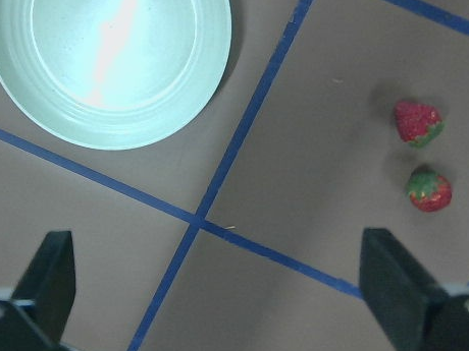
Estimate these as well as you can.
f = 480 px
Q1. Splitting the image down the middle and listing items per half, on which half's list, left or right, does the strawberry @ column 419, row 121 appear?
A1. right

Q2. Relative to the gripper in the camera image, which side does the strawberry @ column 419, row 121 leave unoccupied, right or left?
A2. left

Q3. Would it be wrong to say the mint-green plate @ column 106, row 5 is in the left half of the picture?
A3. no

